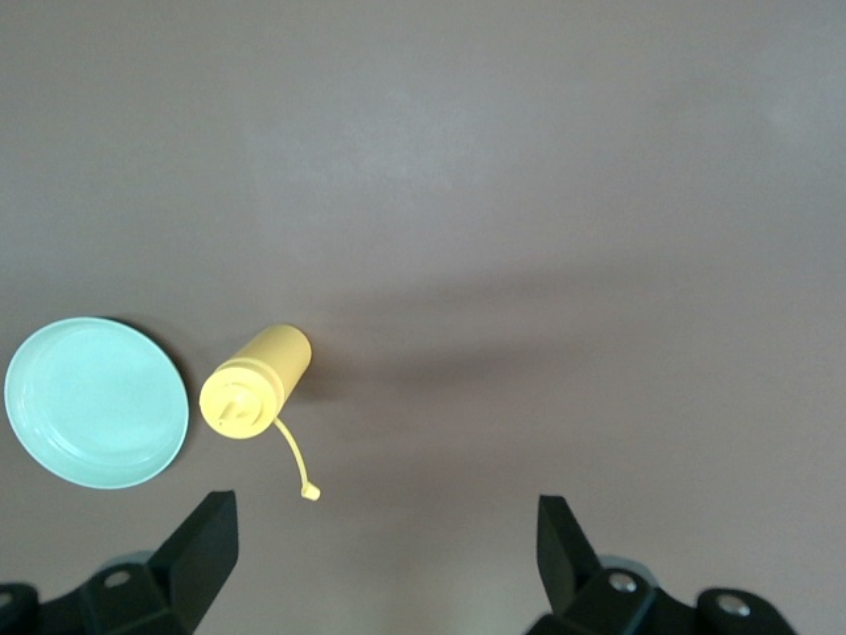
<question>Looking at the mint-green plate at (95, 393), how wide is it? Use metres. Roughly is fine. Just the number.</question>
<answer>0.20</answer>
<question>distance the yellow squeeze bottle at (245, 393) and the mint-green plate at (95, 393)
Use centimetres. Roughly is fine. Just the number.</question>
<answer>28</answer>
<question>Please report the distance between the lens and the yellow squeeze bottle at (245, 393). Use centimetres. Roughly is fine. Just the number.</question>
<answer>41</answer>
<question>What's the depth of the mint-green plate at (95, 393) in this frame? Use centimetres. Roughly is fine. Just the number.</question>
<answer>57</answer>
